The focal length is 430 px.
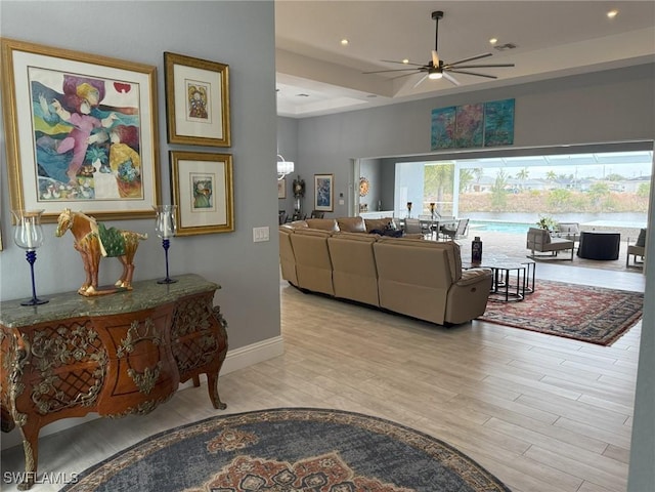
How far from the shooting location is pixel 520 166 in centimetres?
1540

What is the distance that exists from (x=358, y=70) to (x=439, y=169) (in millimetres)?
8335

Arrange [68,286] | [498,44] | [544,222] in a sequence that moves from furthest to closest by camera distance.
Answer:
[544,222]
[498,44]
[68,286]

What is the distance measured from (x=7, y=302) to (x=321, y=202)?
980 cm

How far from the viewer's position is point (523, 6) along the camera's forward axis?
18.3 ft

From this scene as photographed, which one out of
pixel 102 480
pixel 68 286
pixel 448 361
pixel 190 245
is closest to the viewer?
pixel 102 480

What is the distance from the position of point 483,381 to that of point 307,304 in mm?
2994

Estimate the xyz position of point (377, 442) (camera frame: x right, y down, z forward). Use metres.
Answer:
(0.31, 1.24, 2.72)

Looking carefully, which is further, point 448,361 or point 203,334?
point 448,361

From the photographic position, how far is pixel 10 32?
251cm

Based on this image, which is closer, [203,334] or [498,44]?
[203,334]

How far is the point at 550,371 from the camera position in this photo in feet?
12.5

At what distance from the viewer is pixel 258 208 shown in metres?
3.89

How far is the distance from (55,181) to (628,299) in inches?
278

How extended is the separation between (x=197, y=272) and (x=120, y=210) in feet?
2.52

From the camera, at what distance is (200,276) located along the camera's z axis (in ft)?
11.1

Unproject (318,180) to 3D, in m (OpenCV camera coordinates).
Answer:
(-0.24, -1.83, 12.05)

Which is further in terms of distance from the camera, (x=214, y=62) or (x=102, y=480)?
(x=214, y=62)

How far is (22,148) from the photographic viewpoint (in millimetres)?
2582

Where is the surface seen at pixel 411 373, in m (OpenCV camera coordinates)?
(0.74, 1.12, 3.78)

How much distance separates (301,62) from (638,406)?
306 inches

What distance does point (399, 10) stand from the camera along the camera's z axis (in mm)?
5742

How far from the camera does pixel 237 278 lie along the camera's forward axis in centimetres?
378
